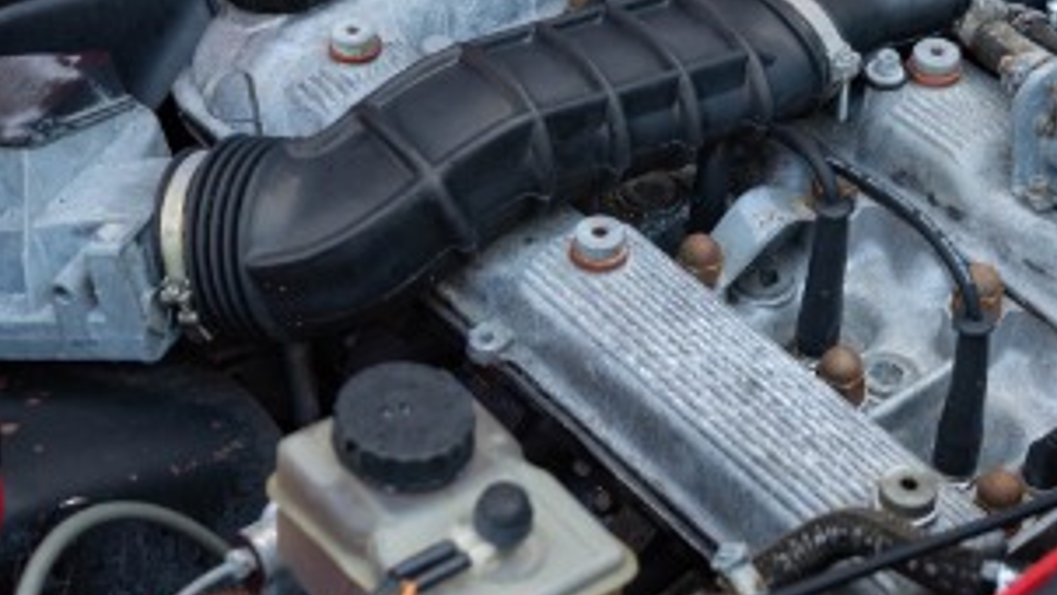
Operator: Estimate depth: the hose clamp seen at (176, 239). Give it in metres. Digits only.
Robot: 1.28
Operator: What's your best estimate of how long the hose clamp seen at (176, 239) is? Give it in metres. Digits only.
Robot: 0.07
